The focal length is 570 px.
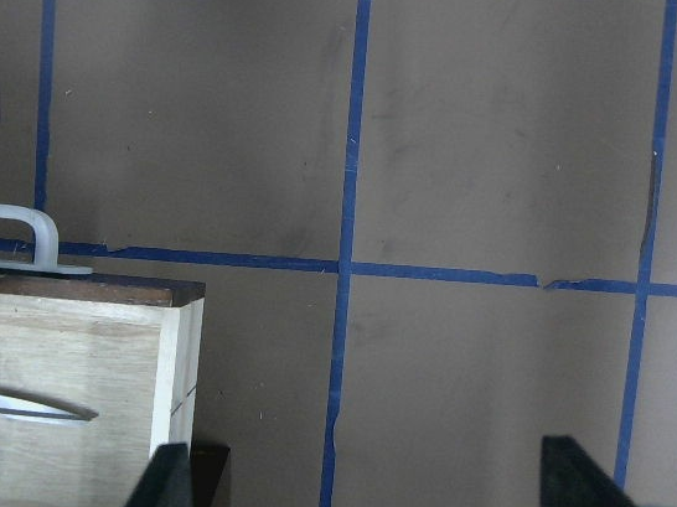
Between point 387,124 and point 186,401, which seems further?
point 387,124

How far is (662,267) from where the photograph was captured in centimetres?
46.7

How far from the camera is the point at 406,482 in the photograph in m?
0.482

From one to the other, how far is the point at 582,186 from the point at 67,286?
37.9 cm

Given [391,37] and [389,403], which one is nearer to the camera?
[391,37]

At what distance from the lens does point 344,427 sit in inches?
18.73

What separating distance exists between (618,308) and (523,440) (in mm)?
133

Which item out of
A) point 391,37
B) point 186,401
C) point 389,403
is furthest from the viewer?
point 389,403

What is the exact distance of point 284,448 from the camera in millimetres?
477

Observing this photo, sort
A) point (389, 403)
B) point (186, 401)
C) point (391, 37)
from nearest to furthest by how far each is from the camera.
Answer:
point (186, 401), point (391, 37), point (389, 403)

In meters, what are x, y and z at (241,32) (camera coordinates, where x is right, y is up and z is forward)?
(-0.076, 0.172, 0.440)

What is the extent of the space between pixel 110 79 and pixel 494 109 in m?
0.302

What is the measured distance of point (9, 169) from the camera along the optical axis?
0.447 metres

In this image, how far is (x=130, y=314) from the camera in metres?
0.304

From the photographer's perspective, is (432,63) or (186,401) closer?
(186,401)

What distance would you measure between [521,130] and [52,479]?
0.408 meters

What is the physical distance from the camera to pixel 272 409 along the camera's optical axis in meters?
0.473

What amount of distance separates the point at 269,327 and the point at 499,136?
0.238 meters

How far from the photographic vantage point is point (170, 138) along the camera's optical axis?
44.7cm

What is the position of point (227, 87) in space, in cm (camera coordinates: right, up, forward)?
(-8.7, 13.0, 44.4)

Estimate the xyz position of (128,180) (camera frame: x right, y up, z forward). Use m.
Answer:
(-0.167, 0.058, 0.450)

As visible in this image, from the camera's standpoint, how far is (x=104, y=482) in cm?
34.6

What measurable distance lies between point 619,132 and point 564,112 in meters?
0.046
